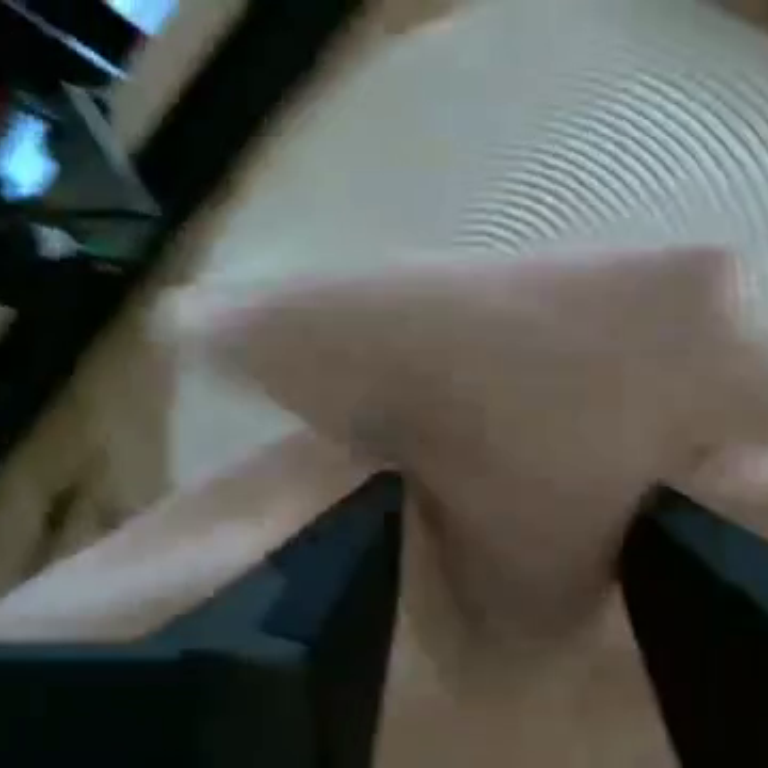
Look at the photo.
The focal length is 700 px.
To get my fingers lined up with the napkin at pixel (517, 502), which way and how far do I move sideways, in millimetres?
1 millimetre to the left
Tell me whether the napkin at pixel (517, 502) is above or below the gripper axis in the wrist view, and how far. (in millimetres)
3 millimetres up
